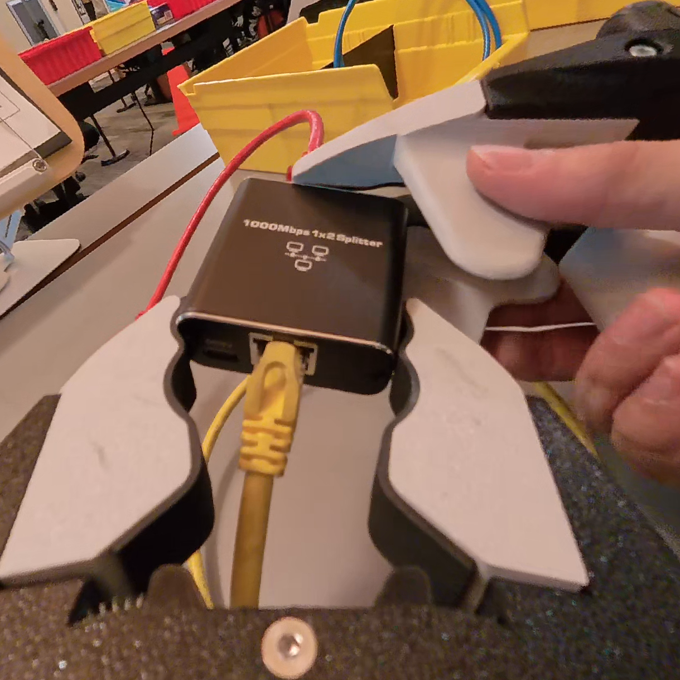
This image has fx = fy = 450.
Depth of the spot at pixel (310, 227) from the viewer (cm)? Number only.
12.3
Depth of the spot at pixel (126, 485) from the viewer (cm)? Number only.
6.8
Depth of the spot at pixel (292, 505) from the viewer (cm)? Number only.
21.0
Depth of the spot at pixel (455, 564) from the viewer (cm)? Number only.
6.6
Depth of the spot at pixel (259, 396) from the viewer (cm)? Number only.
9.8
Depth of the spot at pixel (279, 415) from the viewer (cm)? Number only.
9.8
